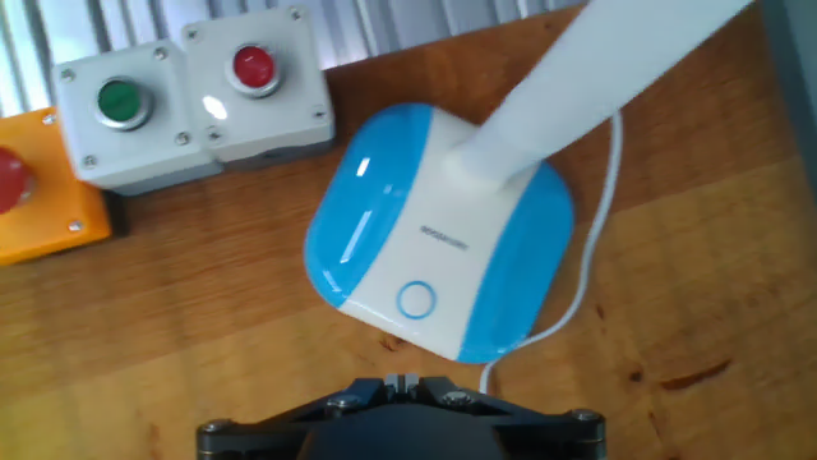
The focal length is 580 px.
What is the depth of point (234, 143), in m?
0.334
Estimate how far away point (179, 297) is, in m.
0.401
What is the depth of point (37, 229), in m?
0.334
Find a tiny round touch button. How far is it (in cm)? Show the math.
Location: (415, 295)
Opposite edges: (397, 300), (435, 300)
Size in the image = 435 - 397 = 38 px
Physical size ≈ 2.6 cm
Distance = focal length × physical size / size in the image = 580 × 2.6 / 38 = 39.7 cm
